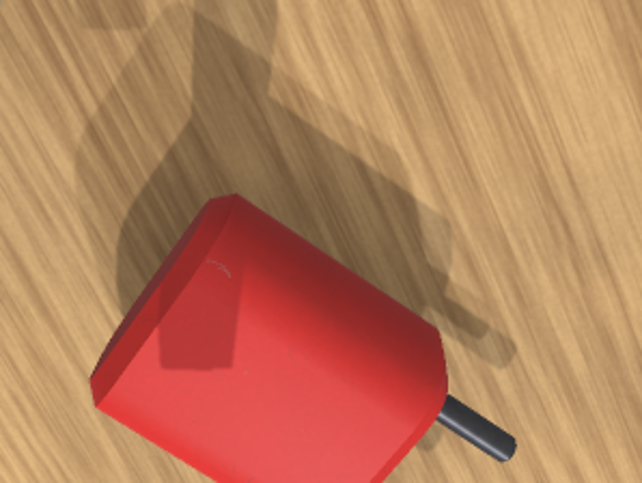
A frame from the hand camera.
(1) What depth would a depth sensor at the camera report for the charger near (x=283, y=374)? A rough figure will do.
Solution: 12 centimetres
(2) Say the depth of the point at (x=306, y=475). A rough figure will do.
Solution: 13 centimetres
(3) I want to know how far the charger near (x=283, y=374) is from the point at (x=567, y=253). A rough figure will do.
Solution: 5 centimetres
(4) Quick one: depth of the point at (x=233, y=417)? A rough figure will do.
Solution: 13 centimetres
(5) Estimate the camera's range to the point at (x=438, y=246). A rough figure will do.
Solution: 14 centimetres
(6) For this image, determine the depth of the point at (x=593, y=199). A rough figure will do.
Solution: 14 centimetres
